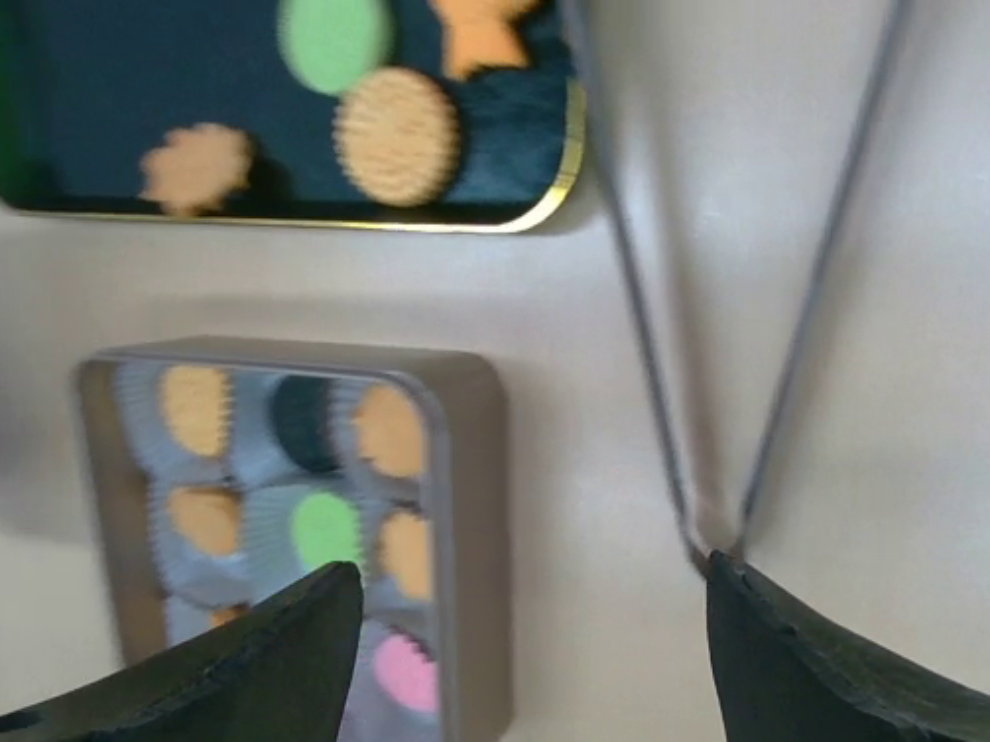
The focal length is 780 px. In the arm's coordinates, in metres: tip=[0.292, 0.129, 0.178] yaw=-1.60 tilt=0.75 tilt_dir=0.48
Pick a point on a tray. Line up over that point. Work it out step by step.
Tray: pixel (79, 83)
Where the gripper would land: (716, 439)
Offset right in the picture ≈ -0.293 m
Offset up in the picture ≈ 0.148 m
Picture right, in the arm's axes = (cos(yaw), sin(yaw)) = (cos(-1.60), sin(-1.60)) = (-0.029, -1.000)
Picture up, in the arm's axes = (-sin(yaw), cos(yaw)) = (1.000, -0.029)
Move = offset right × picture right + offset up × picture up = -0.293 × (-0.029, -1.000) + 0.148 × (1.000, -0.029) = (0.156, 0.289) m
New position = tip + move = (0.292, 0.129) + (0.156, 0.289) = (0.448, 0.418) m
Length of the move = √(0.156² + 0.289²) = 0.328 m
Lined up before moving (within 0.02 m)? 0.328 ≥ 0.02, so no
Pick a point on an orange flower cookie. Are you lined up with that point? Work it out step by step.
Orange flower cookie: pixel (203, 164)
Where the gripper would land: (716, 439)
Offset right in the picture ≈ -0.205 m
Offset up in the picture ≈ 0.105 m
Picture right, in the arm's axes = (cos(yaw), sin(yaw)) = (cos(-1.60), sin(-1.60)) = (-0.029, -1.000)
Picture up, in the arm's axes = (-sin(yaw), cos(yaw)) = (1.000, -0.029)
Move = offset right × picture right + offset up × picture up = -0.205 × (-0.029, -1.000) + 0.105 × (1.000, -0.029) = (0.111, 0.202) m
New position = tip + move = (0.292, 0.129) + (0.111, 0.202) = (0.403, 0.331) m
Length of the move = √(0.111² + 0.202²) = 0.230 m
Lined up (within 0.02 m)? 0.230 ≥ 0.02, so no
